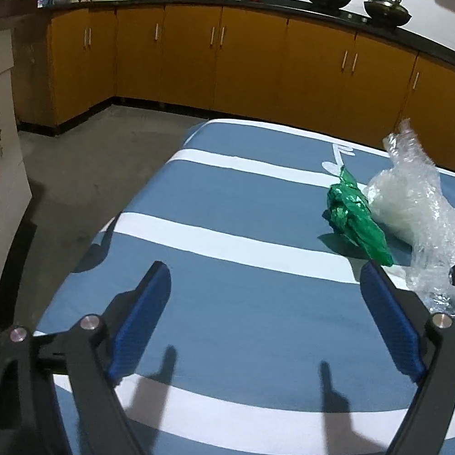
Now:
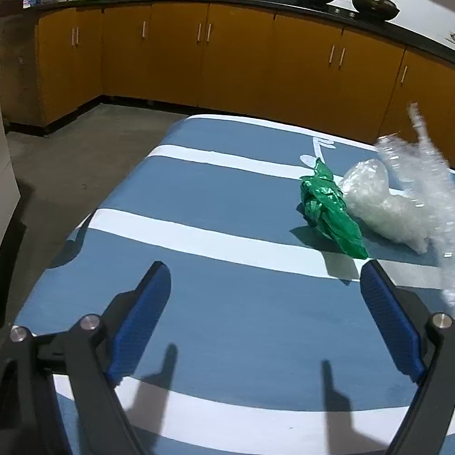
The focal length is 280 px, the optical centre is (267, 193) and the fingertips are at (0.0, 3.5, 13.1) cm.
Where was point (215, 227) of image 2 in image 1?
[236, 231]
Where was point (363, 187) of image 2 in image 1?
[388, 194]
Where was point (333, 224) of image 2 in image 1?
[361, 232]
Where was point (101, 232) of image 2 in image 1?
[126, 236]
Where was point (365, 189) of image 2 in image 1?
[390, 196]
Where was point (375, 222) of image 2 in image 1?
[398, 229]
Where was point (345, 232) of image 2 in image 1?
[373, 240]
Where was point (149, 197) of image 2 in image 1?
[171, 201]
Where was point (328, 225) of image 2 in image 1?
[356, 233]
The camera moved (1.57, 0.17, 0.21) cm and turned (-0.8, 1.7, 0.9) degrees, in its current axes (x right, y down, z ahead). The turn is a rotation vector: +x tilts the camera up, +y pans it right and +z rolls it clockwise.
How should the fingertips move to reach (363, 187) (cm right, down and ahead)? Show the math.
In image 1: (388, 194)
Lens distortion: too large to triangulate
Depth by eye ≈ 23.9 cm
Right of the camera ≈ 8.6 cm
Down from the camera ≈ -0.5 cm
Offset = (right, down, depth) - fingertips = (8.6, -0.5, 23.9) - (0.0, 3.5, 13.1) = (8.6, -4.0, 10.8) cm
Between the fingers? no
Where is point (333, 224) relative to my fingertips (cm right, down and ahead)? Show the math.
In image 1: (361, 232)
Lens distortion: too large to triangulate
Depth by eye ≈ 20.3 cm
Right of the camera = (x - centre x) · depth / focal length = (333 - 267) · 20.3 / 280 = 4.8 cm
Down from the camera = (y - centre y) · depth / focal length = (224 - 193) · 20.3 / 280 = 2.2 cm
Offset = (right, down, depth) - fingertips = (4.8, 2.2, 20.3) - (0.0, 3.5, 13.1) = (4.8, -1.3, 7.2) cm
Between the fingers? no
